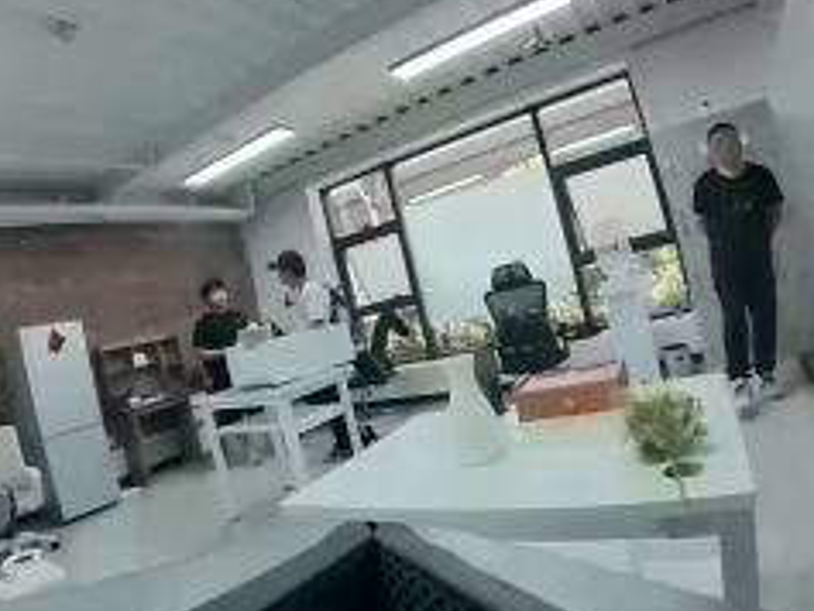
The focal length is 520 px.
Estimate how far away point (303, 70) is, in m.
3.217
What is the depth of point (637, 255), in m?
4.206
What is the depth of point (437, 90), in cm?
462.5
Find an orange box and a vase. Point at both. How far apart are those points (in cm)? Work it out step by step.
Orange box: pixel (558, 393), depth ≈ 106.6 cm
Vase: pixel (482, 437), depth ≈ 90.6 cm
Difference across the image ≈ 20.2 cm
Depth difference = 106.6 - 90.6 = 16.0 cm
Total distance = √(difference across the image² + depth difference²) = √(20.2² + 16.0²) = 25.8 cm
